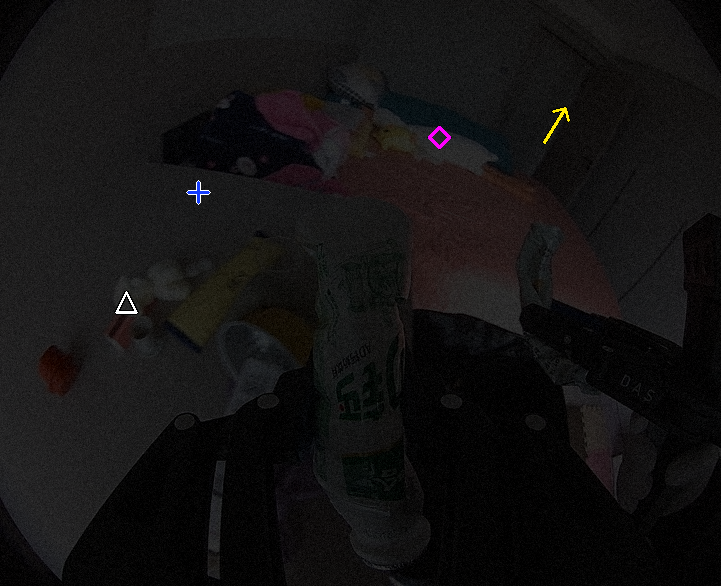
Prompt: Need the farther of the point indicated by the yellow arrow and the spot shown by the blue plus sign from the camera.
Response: point indicated by the yellow arrow

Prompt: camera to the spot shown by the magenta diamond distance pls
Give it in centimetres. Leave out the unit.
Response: 135.0

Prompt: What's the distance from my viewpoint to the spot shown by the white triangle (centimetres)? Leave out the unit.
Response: 17.1

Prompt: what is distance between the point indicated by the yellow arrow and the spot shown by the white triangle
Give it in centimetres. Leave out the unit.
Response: 491.3

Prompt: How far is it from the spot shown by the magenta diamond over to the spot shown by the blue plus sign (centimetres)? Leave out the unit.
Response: 140.0

